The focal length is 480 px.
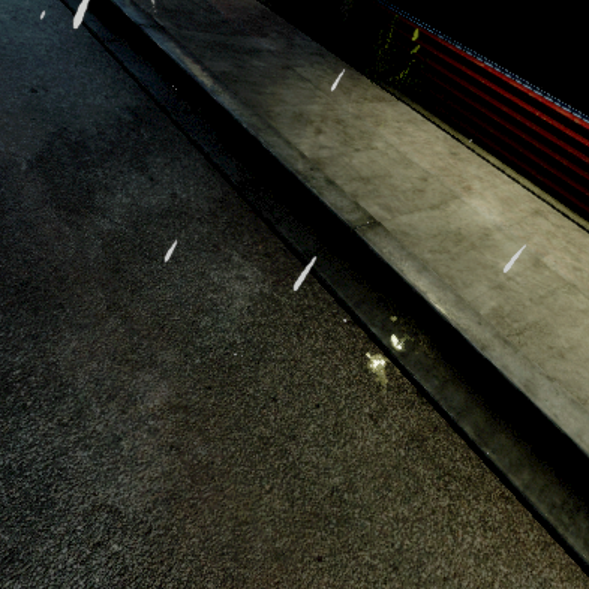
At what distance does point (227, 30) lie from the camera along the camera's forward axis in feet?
21.3

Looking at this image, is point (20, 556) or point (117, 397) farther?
point (117, 397)

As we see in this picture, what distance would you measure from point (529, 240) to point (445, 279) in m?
1.44

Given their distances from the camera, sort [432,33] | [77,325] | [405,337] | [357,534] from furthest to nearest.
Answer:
[432,33] → [405,337] → [77,325] → [357,534]

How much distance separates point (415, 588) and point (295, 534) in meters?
0.62

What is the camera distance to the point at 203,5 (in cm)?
702

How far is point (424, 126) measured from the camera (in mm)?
5910

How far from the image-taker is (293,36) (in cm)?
713

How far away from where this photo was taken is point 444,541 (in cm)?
260

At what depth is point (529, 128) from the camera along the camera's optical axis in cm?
558

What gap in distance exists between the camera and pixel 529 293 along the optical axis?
3.86 metres

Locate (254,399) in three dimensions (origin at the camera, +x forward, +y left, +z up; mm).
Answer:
(2919, 209, -573)

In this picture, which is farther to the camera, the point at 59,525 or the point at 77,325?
the point at 77,325

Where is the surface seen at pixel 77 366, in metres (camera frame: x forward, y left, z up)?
(2.82, 1.13, -0.35)

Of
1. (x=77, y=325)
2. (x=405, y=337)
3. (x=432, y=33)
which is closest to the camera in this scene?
(x=77, y=325)

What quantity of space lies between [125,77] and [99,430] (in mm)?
4145

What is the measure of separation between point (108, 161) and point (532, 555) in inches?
160

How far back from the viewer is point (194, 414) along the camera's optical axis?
2781 millimetres

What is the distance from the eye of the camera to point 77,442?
101 inches

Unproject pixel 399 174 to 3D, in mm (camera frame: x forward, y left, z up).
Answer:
(4760, -1096, 1253)

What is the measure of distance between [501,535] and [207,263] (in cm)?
249

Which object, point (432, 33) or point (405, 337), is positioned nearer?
point (405, 337)

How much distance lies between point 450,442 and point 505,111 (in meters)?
4.66
